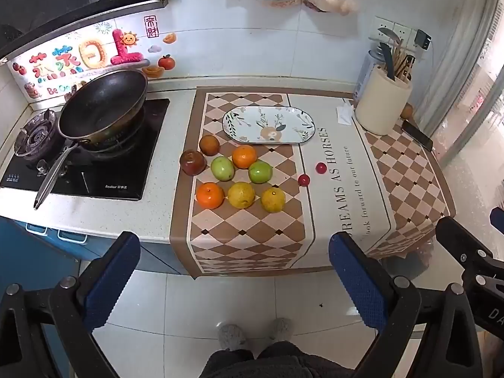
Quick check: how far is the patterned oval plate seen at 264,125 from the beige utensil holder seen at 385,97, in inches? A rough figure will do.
16 inches
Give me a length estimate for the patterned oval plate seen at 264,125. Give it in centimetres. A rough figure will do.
29 centimetres
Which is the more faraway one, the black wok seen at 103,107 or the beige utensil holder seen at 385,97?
the black wok
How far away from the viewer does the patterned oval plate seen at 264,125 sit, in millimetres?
704 millimetres
